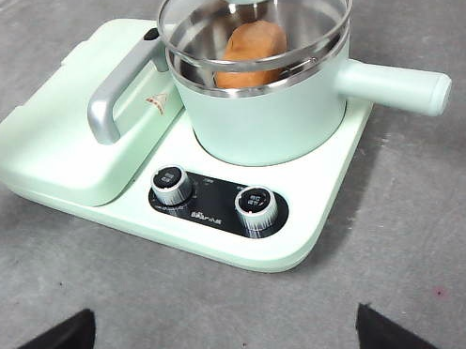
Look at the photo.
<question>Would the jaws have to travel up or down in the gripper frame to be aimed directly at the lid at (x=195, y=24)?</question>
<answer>Up</answer>
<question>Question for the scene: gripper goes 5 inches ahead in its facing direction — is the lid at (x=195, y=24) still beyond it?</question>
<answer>Yes</answer>
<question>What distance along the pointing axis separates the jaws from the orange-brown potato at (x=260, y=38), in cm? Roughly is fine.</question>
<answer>29 centimeters</answer>
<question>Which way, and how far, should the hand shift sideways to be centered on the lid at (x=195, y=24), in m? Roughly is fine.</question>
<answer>Left 0.03 meters</answer>
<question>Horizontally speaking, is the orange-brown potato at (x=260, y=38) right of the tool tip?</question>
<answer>Yes</answer>
